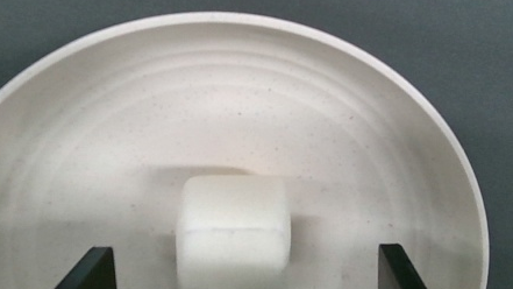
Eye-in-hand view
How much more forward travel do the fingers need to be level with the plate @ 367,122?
1.0 cm
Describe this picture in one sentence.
A white, rounded block-like item sits on a pale speckled plate on a dark grey surface, with two dark gripper tips at the bottom edge.
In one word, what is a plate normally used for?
Serving
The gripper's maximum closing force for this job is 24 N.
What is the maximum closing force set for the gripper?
The maximum closing force is 24 N.
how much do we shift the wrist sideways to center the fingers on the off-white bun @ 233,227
left 0.3 cm
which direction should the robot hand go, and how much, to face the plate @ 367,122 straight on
right 4.4 cm, up 5.5 cm
